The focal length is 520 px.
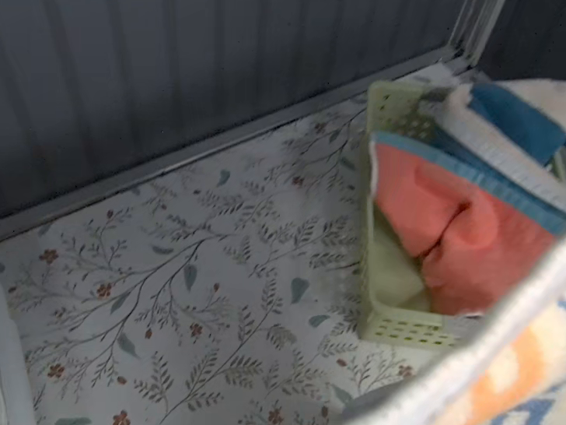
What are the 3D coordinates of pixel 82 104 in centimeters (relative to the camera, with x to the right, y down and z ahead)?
(-21.9, -10.7, 56.2)

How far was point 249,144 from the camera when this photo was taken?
677 millimetres

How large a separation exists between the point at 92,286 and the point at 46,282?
1.95 inches

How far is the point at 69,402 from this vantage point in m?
0.470

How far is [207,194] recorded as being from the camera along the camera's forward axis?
624mm

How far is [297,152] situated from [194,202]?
149mm

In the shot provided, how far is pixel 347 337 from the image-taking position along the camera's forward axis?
536mm

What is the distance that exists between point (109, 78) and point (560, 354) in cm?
51.9

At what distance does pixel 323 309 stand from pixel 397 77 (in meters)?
0.393

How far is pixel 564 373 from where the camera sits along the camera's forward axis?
0.474ft

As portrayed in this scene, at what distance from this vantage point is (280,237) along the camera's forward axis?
1.966 feet

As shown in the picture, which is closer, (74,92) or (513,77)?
(74,92)

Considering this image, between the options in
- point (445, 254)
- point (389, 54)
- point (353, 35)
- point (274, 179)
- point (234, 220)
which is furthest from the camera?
point (389, 54)

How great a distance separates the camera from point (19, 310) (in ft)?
1.693

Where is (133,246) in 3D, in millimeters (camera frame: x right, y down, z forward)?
(-168, 37, 573)

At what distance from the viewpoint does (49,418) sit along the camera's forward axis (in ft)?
1.510

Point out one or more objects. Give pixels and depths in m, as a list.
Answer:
- coral towel (446, 215): 0.553 m

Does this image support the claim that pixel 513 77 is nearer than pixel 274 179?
No
